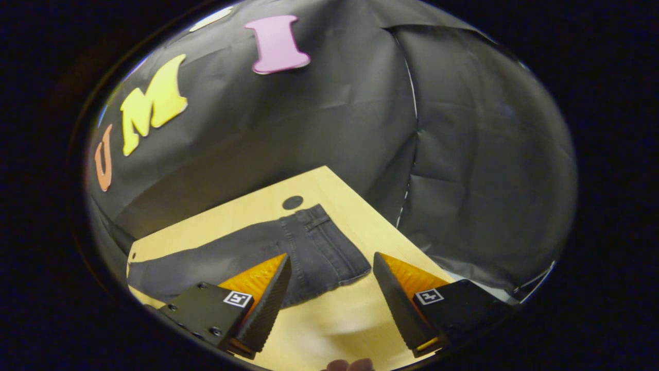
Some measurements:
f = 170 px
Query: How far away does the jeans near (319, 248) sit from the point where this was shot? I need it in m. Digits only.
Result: 0.225
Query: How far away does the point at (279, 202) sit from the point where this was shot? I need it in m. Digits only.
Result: 0.379
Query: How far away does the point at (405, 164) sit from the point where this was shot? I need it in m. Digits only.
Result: 0.619
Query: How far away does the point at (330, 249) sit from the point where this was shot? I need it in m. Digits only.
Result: 0.218
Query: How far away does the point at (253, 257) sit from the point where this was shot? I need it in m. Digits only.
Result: 0.223
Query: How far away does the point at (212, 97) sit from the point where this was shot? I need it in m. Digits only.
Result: 0.283
